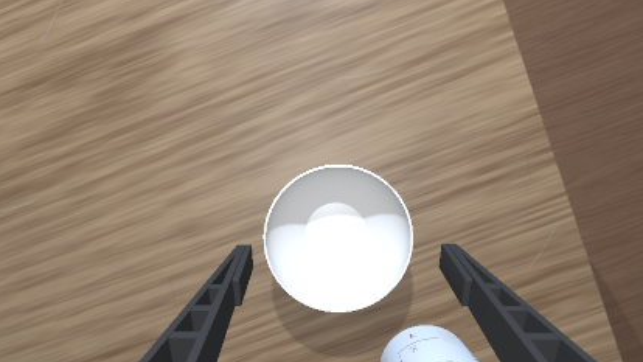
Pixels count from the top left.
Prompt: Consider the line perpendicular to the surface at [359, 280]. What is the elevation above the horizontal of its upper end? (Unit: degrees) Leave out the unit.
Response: 53

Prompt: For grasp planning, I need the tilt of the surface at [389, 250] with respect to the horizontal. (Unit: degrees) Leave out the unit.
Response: 39

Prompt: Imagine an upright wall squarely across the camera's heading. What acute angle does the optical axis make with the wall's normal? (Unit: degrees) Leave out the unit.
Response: 88

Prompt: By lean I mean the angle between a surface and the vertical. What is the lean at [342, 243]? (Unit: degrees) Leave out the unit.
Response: 90

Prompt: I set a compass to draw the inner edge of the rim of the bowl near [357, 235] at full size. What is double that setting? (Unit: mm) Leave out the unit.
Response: 94

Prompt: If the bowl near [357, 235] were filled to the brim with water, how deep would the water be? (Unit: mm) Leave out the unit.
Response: 24

